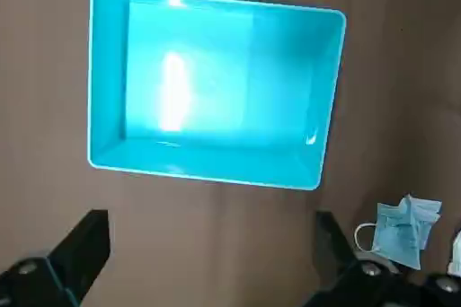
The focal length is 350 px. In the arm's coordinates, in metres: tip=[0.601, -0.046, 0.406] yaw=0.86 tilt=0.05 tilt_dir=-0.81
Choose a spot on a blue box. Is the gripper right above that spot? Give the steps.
Blue box: at (212, 89)
Where the gripper would land: (231, 90)
Error right in the picture ≈ -0.030 m
Error up in the picture ≈ 0.003 m
Picture right, in the arm's axes = (cos(yaw), sin(yaw)) = (cos(0.86), sin(0.86)) = (0.652, 0.758)
Picture up, in the arm's axes = (-sin(yaw), cos(yaw)) = (-0.758, 0.652)
Move = error right × picture right + error up × picture up = -0.030 × (0.652, 0.758) + 0.003 × (-0.758, 0.652) = (-0.022, -0.021) m
Target = tip + move = (0.601, -0.046) + (-0.022, -0.021) = (0.579, -0.067) m
Length of the move = √((-0.022)² + (-0.021)²) = 0.030 m
Lined up (within 0.02 m)? 0.030 ≥ 0.02, so no
